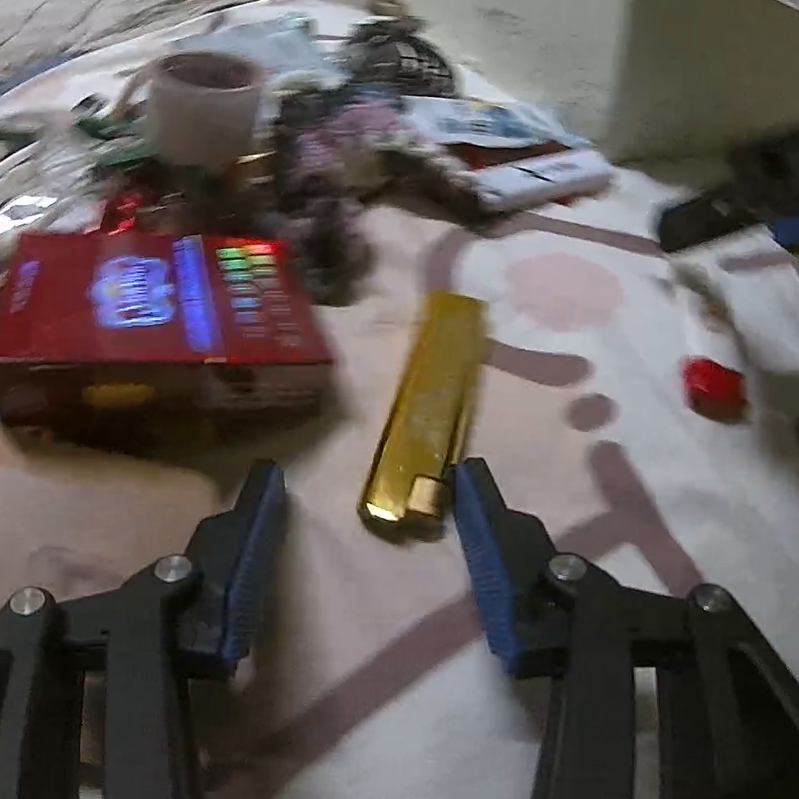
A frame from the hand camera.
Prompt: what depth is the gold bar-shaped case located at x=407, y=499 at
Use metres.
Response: 0.113

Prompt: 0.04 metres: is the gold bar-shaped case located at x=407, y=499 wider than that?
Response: no

